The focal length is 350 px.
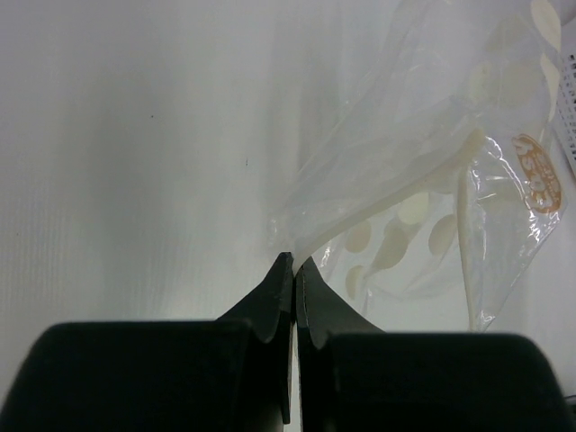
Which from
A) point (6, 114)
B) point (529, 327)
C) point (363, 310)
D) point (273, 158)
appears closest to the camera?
point (6, 114)

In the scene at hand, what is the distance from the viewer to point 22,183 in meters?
0.250

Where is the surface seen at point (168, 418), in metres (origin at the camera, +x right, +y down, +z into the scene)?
(-0.010, 0.017, 0.029)

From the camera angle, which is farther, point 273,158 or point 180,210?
point 273,158

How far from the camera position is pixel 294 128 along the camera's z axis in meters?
0.331

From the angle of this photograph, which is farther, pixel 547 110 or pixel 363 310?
pixel 547 110

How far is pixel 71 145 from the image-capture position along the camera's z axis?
26.1cm

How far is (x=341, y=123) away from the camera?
0.347 metres

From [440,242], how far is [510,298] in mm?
165

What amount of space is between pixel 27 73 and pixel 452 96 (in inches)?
15.18

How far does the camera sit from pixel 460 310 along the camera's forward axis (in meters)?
0.395

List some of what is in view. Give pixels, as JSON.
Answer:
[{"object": "film", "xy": [423, 180]}]

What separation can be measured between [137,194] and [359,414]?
28.3 cm

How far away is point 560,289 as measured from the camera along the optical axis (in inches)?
19.25

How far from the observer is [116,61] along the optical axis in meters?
0.273

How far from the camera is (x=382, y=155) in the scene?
1.119 feet

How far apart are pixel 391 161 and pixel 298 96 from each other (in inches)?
4.30

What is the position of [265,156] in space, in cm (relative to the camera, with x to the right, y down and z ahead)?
(-2.5, -5.5, 32.0)
